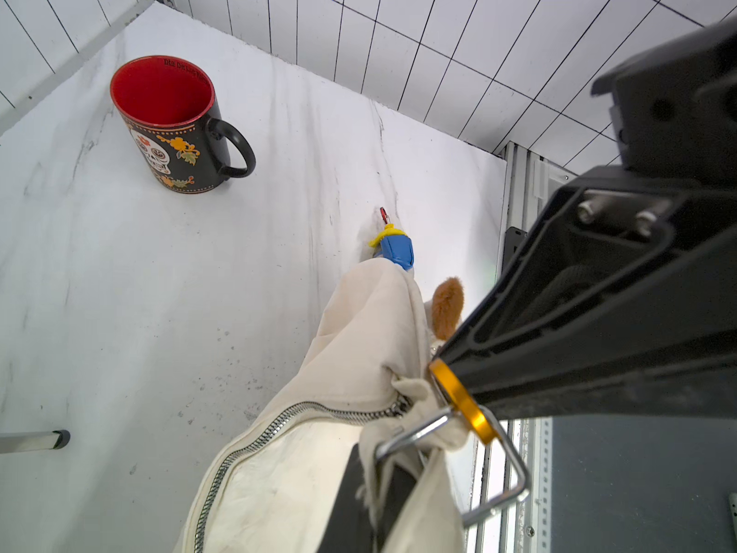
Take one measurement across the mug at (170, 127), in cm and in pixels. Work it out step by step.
Actual size ~ 10.5 cm
Edges: (138, 146), (216, 102)
Apparent size = sqrt((216 - 138)**2 + (146 - 102)**2) = 90 px
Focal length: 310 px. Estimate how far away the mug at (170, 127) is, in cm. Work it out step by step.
Depth = focal length * actual size / apparent size = 310 * 10.5 / 90 = 36.2 cm
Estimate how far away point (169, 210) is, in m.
0.406
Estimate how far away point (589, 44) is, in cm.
46.1
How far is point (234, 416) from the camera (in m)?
0.341
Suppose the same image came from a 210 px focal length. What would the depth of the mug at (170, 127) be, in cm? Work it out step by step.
Depth = focal length * actual size / apparent size = 210 * 10.5 / 90 = 24.5 cm
